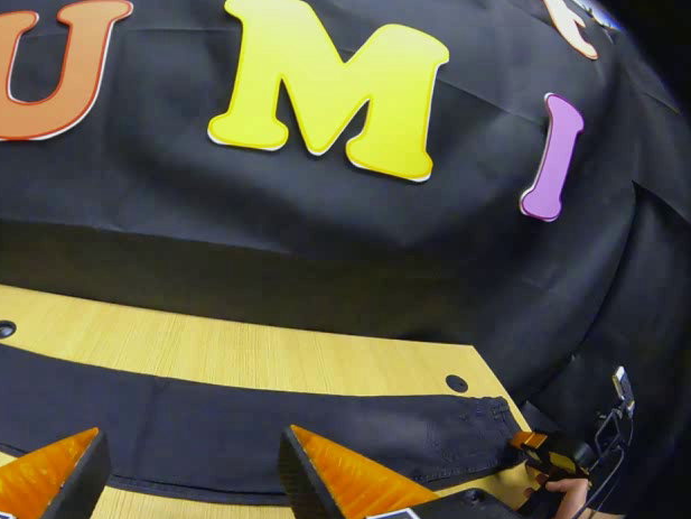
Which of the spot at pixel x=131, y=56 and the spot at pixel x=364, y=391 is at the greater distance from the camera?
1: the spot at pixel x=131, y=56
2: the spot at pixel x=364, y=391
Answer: 2
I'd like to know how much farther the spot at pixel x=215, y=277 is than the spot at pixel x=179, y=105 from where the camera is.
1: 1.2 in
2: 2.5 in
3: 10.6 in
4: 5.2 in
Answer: 4
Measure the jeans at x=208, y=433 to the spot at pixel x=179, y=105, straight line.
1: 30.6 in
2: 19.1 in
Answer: 2
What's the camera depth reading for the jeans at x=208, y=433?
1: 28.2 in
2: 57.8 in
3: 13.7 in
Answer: 3
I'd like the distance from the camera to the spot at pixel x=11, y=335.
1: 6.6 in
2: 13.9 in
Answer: 2
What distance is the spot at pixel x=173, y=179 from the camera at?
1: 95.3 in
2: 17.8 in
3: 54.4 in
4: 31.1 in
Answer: 2
